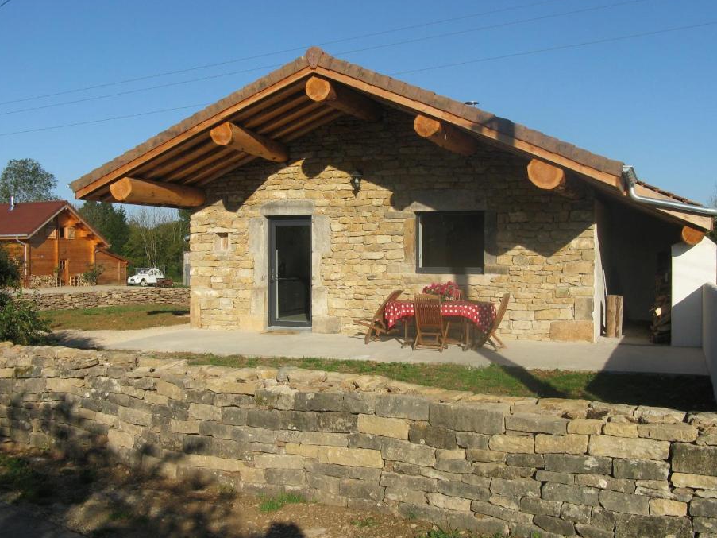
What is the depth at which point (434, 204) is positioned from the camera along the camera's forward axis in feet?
34.8

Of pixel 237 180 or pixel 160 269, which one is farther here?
pixel 160 269

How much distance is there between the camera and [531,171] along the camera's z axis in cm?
832

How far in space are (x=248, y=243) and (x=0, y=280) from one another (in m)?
4.07

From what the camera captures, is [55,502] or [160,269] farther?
[160,269]

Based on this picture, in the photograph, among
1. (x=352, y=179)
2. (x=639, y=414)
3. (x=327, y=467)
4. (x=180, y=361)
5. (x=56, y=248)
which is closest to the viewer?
(x=639, y=414)

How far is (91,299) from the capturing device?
24831 mm

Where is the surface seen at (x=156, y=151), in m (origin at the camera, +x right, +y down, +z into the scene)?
(-2.99, -1.74, 10.08)

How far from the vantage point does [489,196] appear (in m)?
10.3

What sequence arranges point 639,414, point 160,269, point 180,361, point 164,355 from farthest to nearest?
1. point 160,269
2. point 164,355
3. point 180,361
4. point 639,414

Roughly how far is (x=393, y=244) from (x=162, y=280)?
92.5 feet

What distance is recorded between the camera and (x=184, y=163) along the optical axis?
1081 centimetres

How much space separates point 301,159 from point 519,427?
8109mm

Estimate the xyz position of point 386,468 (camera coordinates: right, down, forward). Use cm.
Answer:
(19, 134, 461)

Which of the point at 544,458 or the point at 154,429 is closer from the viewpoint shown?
the point at 544,458

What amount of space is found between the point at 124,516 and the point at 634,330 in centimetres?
943

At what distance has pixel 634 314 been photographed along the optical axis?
13.6 m

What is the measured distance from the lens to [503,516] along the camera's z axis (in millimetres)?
4136

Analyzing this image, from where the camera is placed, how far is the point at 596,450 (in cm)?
389

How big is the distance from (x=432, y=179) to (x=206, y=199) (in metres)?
4.11

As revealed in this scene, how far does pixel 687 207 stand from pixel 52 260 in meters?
38.5

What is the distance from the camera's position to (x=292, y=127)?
1086 centimetres

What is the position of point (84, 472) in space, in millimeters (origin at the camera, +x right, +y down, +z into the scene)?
(-2310, 1713, 5733)
